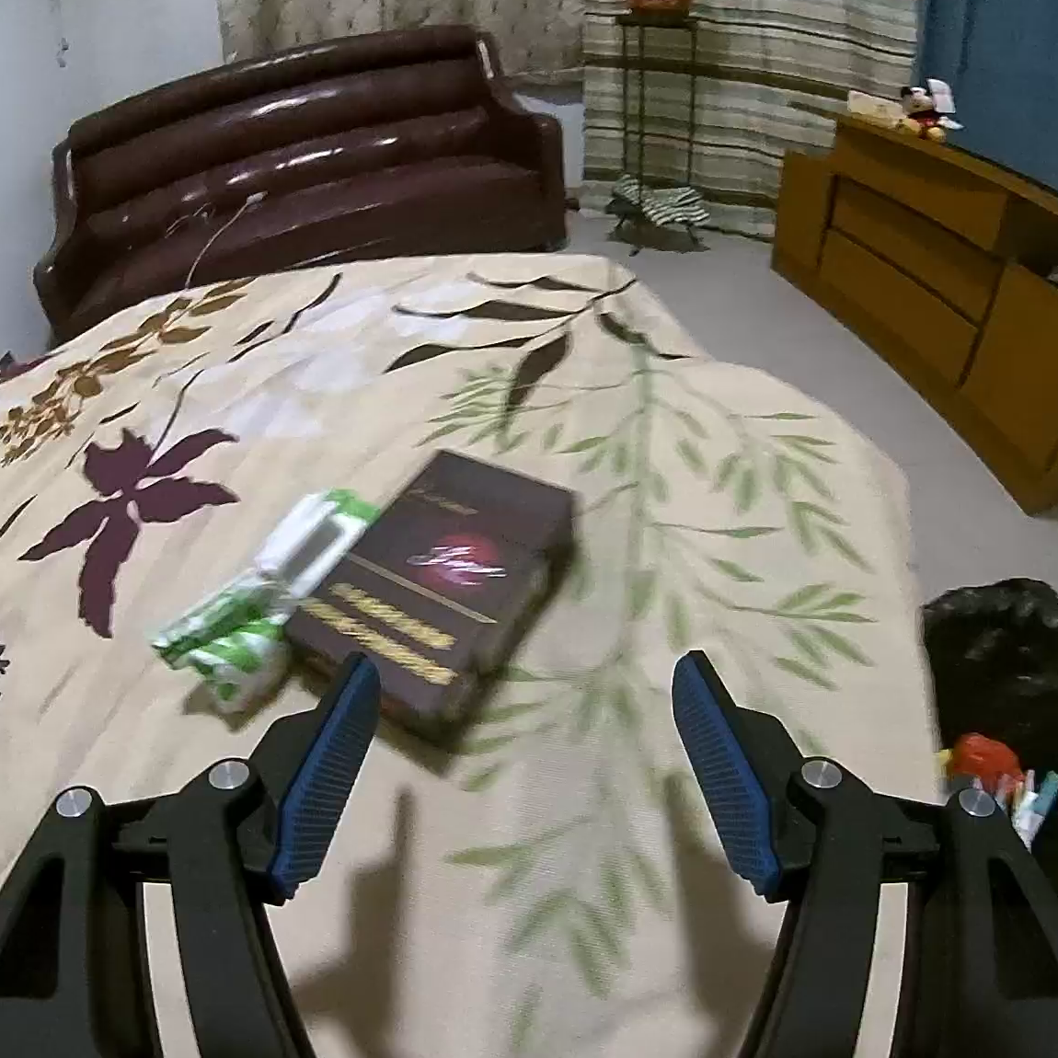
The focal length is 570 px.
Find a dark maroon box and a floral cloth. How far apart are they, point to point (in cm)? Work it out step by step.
Dark maroon box: pixel (442, 585), depth ≈ 15.8 cm
Floral cloth: pixel (524, 930), depth ≈ 11.0 cm
Offset in the image plane ≈ 8.3 cm
Depth offset = 15.8 - 11.0 = 4.8 cm
Straight-line distance = √(offset in the image plane² + depth offset²) = √(8.3² + 4.8²) = 9.6 cm
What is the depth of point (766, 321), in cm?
156.0
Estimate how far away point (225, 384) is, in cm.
27.8
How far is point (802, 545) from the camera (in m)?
0.183
